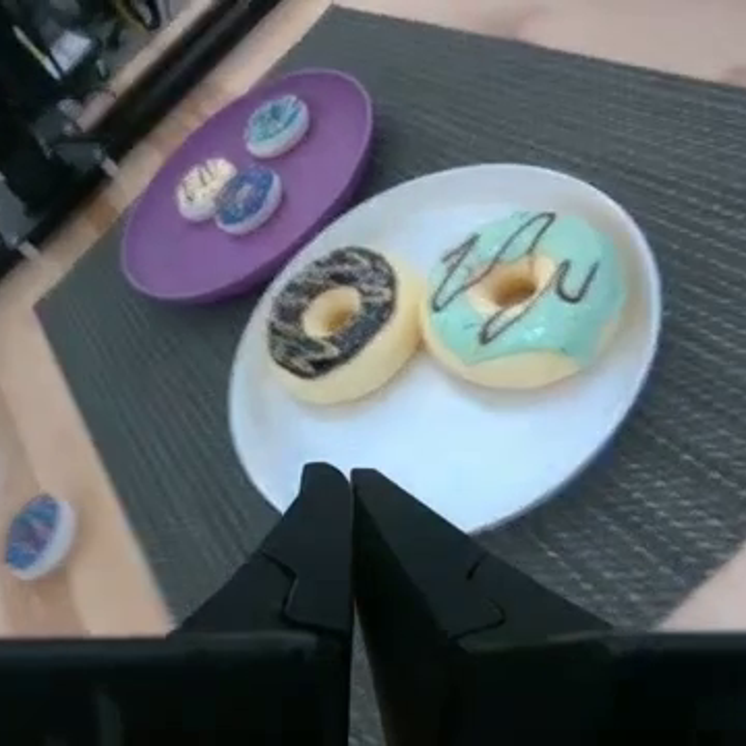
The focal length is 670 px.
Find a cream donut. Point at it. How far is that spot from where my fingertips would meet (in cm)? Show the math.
Where the fingertips would meet: at (348, 492), depth: about 10.9 cm
Cream donut: at (523, 303), depth: about 26.8 cm
Ahead = object depth - fingertip depth = 26.8 - 10.9 = 15.9 cm
Right of the fingertips: about 8.5 cm
Down from the fingertips: about -4.8 cm
Distance = sqrt(ahead^2 + right^2 + down^2) = sqrt(15.9^2 + 8.5^2 + (-4.8)^2) = 18.7 cm
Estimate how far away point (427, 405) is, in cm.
29.6
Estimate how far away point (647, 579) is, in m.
0.221
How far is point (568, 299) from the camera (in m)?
0.254
